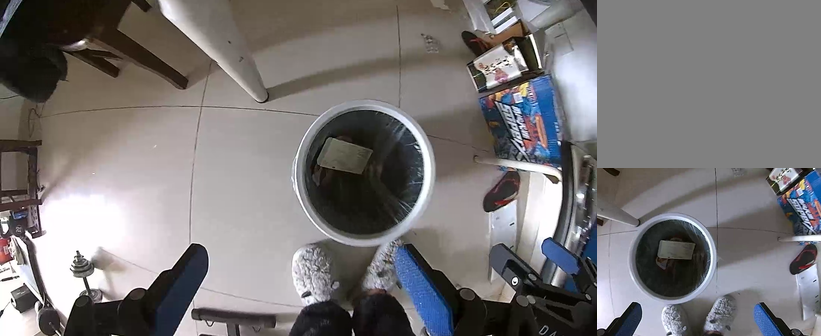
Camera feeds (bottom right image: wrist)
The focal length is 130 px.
estimated width of the pale flat box at pixel (676, 250)	6.9 cm
the pale flat box at pixel (676, 250) maximum length	13.5 cm
range to the white table leg at pixel (626, 218)	48.2 cm
dist the red-black slipper at pixel (803, 258) to the pale flat box at pixel (676, 250)	64.3 cm
the round white trash bin at pixel (713, 256) camera range	32.1 cm
